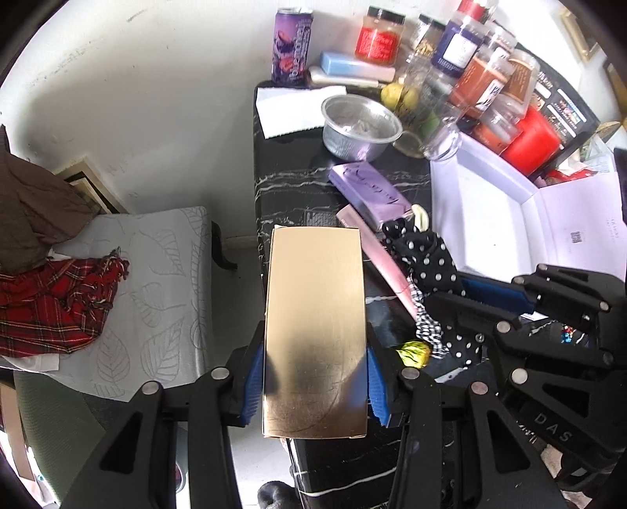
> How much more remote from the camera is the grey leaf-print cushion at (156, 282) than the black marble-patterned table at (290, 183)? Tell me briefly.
Depth difference is 20.8 cm.
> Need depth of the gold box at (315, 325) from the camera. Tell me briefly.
About 10.0 cm from the camera.
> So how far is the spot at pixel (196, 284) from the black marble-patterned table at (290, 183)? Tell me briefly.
Estimated: 35.3 cm.
